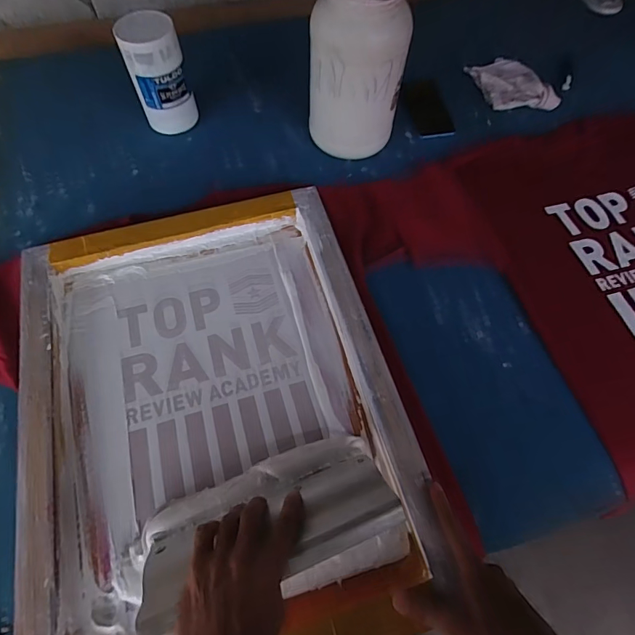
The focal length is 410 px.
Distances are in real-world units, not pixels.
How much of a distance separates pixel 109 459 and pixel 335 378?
305mm

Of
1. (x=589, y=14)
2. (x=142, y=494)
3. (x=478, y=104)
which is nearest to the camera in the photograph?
(x=142, y=494)

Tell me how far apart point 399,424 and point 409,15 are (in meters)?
0.57

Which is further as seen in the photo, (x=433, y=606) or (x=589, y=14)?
(x=589, y=14)

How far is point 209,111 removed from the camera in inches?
32.49

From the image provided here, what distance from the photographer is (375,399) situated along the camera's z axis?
0.53 metres

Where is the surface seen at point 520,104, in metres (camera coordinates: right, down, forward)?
(0.418, -0.437, 0.851)

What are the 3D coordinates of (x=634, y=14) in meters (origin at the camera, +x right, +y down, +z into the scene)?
(0.822, -0.784, 1.073)

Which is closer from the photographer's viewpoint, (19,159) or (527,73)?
(19,159)

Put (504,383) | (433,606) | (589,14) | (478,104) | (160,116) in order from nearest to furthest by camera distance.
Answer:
1. (433,606)
2. (504,383)
3. (160,116)
4. (478,104)
5. (589,14)

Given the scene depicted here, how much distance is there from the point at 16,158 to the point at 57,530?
659mm

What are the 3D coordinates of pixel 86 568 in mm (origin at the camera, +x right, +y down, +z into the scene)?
(-261, 283, 467)

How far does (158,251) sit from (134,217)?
0.08 meters

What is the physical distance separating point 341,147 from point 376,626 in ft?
2.32

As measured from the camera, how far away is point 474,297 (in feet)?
2.10

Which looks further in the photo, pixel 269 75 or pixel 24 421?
pixel 269 75

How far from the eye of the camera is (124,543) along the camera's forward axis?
0.47 meters

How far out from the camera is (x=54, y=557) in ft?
1.47

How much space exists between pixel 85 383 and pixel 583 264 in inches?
30.73

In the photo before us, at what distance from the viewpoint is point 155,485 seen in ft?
1.66

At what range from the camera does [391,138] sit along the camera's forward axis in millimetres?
801

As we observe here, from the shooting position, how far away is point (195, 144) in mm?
781

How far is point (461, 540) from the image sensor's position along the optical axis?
0.44 m
